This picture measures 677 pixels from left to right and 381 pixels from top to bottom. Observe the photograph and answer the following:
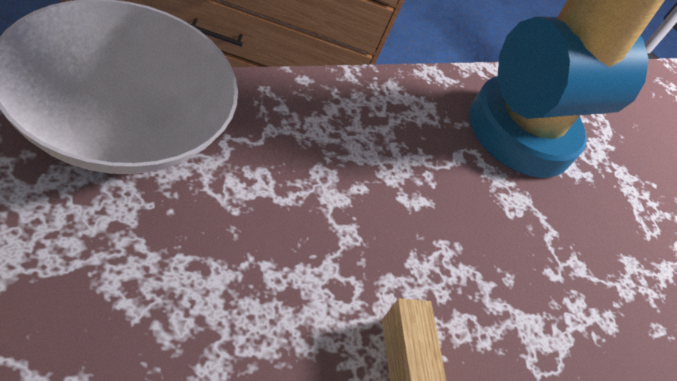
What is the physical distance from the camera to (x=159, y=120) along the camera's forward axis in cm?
56.0

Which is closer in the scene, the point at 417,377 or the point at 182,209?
the point at 417,377

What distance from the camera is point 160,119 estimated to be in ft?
1.843

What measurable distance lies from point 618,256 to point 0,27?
165.8cm

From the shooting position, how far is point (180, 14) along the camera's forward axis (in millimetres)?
1447

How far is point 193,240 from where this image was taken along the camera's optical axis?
502mm

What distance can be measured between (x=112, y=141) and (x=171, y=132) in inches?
1.97

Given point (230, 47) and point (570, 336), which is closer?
point (570, 336)

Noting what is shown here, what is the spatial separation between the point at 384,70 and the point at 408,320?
0.325 metres

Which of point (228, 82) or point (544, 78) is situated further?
point (544, 78)

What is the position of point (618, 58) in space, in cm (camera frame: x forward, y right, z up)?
(59.5, 25.8, 12.1)

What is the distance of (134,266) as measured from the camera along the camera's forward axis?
1.552 feet

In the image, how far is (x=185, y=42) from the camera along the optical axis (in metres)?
0.576

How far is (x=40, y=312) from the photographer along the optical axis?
0.431 meters

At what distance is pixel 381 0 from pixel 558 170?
2.586 feet

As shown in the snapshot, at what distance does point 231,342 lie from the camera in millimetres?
461

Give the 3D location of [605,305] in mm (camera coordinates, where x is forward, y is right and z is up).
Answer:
(596, 246, -106)
